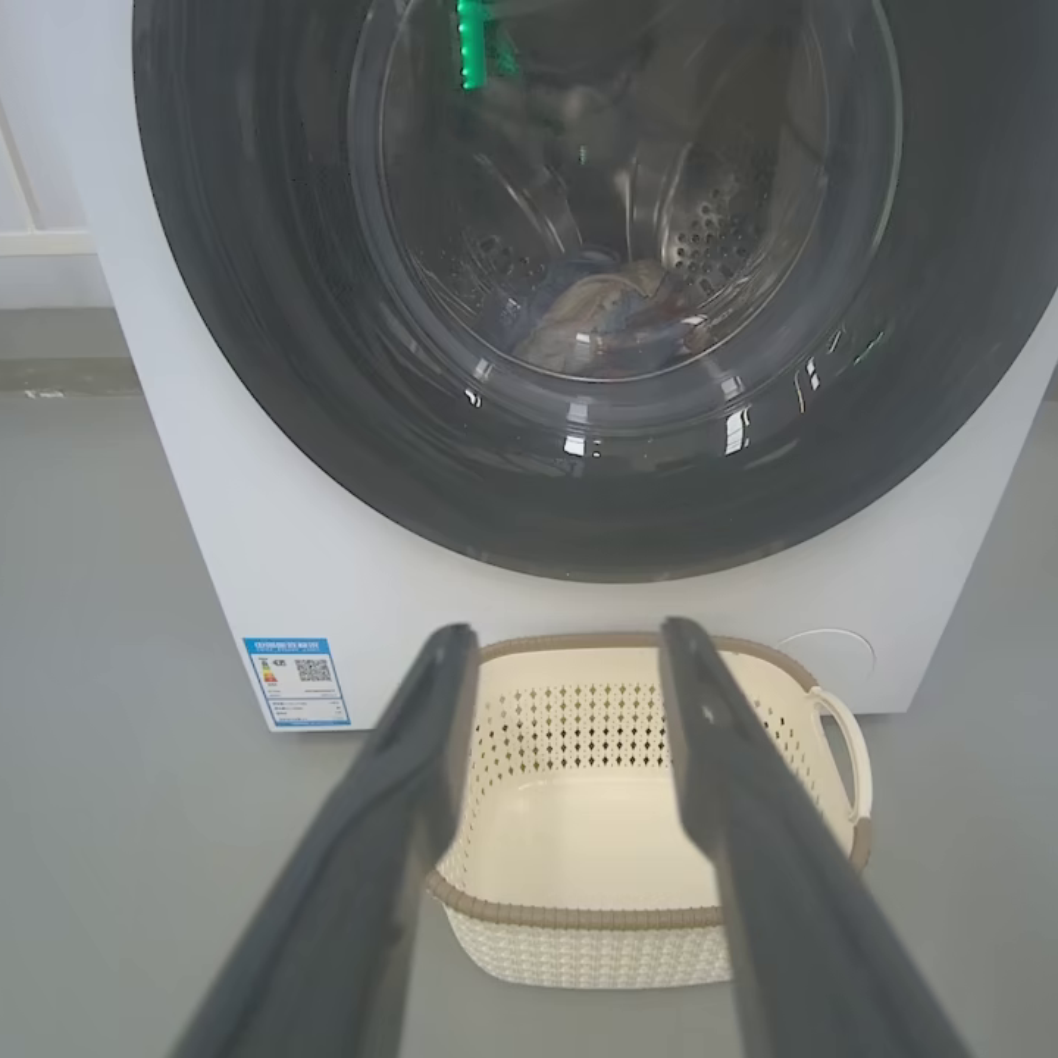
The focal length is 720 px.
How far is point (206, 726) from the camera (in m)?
0.645
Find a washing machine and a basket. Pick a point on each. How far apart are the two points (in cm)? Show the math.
Washing machine: pixel (598, 274), depth ≈ 46.1 cm
Basket: pixel (572, 886), depth ≈ 53.4 cm
Offset in the image plane ≈ 43.5 cm
Depth offset = 53.4 − 46.1 = 7.3 cm
Total distance = √(offset in the image plane² + depth offset²) = √(43.5² + 7.3²) = 44.1 cm
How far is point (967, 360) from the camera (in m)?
0.408
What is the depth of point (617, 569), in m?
0.484
